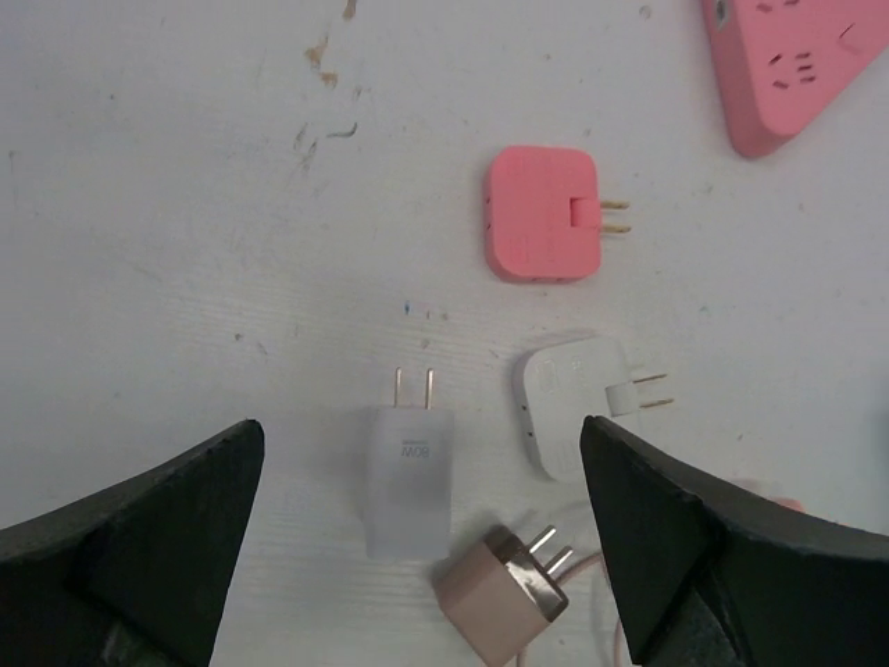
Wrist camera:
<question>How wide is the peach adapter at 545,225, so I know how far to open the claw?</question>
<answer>5.8 centimeters</answer>
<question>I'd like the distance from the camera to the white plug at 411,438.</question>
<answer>19.9 centimeters</answer>
